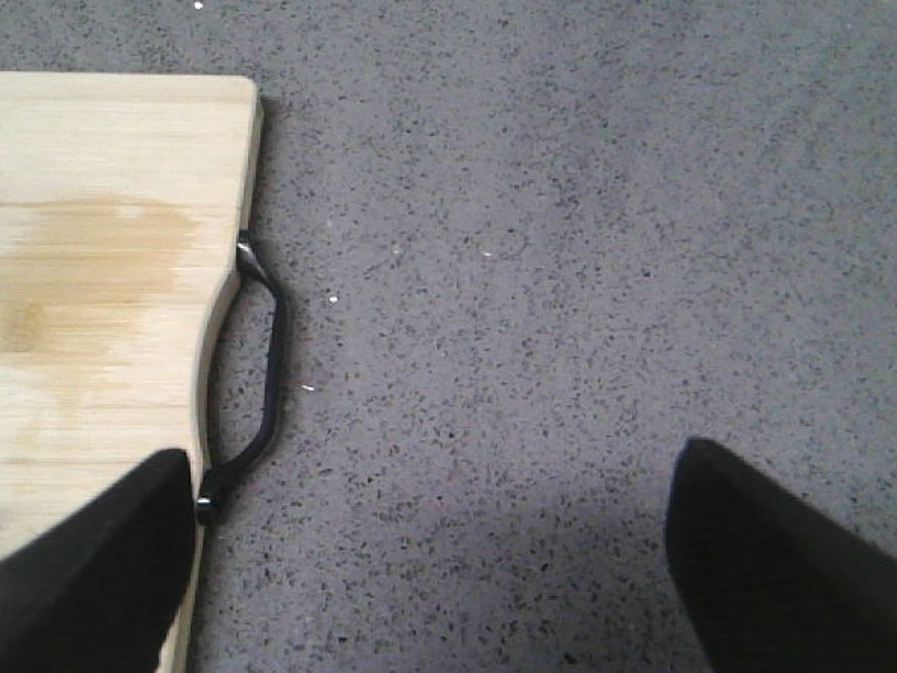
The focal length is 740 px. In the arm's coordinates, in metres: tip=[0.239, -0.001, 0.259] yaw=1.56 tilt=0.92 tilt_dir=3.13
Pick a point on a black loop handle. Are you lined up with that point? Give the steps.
Black loop handle: at (220, 478)
Spot straight below the gripper: (451, 631)
Offset right in the image ≈ -0.076 m
Offset up in the image ≈ 0.047 m
Image right, in the arm's axes = (cos(yaw), sin(yaw)) = (cos(1.56), sin(1.56)) = (0.011, 1.000)
Image up, in the arm's axes = (-sin(yaw), cos(yaw)) = (-1.000, 0.011)
Move = offset right * image right + offset up * image up = -0.076 * (0.011, 1.000) + 0.047 * (-1.000, 0.011) = (-0.048, -0.075) m
New position = tip + move = (0.239, -0.001) + (-0.048, -0.075) = (0.191, -0.076) m
Length of the move = sqrt((-0.048)^2 + (-0.075)^2) = 0.089 m
Lined up (within 0.02 m)? 0.089 >= 0.02, so no
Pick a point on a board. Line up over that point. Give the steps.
Board: at (102, 186)
Spot straight below the gripper: (451, 631)
Offset right in the image ≈ -0.135 m
Offset up in the image ≈ 0.166 m
Image right, in the arm's axes = (cos(yaw), sin(yaw)) = (cos(1.56), sin(1.56)) = (0.011, 1.000)
Image up, in the arm's axes = (-sin(yaw), cos(yaw)) = (-1.000, 0.011)
Move = offset right * image right + offset up * image up = -0.135 * (0.011, 1.000) + 0.166 * (-1.000, 0.011) = (-0.167, -0.133) m
New position = tip + move = (0.239, -0.001) + (-0.167, -0.133) = (0.072, -0.134) m
Length of the move = sqrt((-0.167)^2 + (-0.133)^2) = 0.213 m
Already lined up (within 0.02 m)? 0.213 >= 0.02, so no
